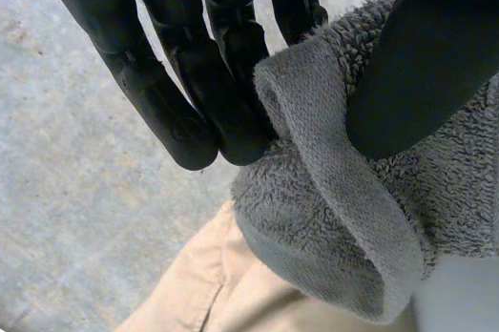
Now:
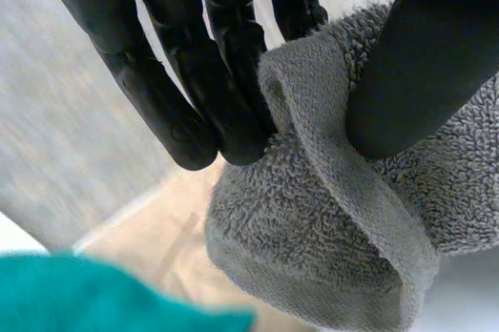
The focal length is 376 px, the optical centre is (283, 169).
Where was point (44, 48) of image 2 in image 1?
[38, 141]
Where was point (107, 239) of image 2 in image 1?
out of view
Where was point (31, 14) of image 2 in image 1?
[20, 109]
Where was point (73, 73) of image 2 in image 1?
[72, 162]
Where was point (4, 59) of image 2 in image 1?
out of view
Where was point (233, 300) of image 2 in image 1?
out of view
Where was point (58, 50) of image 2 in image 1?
[53, 140]
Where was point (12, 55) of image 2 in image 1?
[6, 156]
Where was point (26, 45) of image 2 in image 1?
[18, 142]
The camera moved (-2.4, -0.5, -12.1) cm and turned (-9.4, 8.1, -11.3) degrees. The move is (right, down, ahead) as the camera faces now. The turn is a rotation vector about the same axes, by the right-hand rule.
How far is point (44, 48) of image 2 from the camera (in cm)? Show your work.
Match in image 1: (38, 141)
Lens distortion: small
Corrected for the turn = (38, 141) rotated by (9.4, -8.1, 11.3) degrees = (-39, 9)
Disparity in x = -39 - 44 = -83 px
Pixels from centre = -39 - 283 = -322 px
Depth = (focal length * move right - pixels from centre * move ahead) / disparity = (376 * (-2.4) - (-322) * (-12.1)) / (-83) = (-902.4 - 3896.2) / (-83) = -4798.6 / (-83) = 57.8 cm
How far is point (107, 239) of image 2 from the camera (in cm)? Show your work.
Match in image 1: out of view, so can't triangulate
Depth ~ 42.5 cm
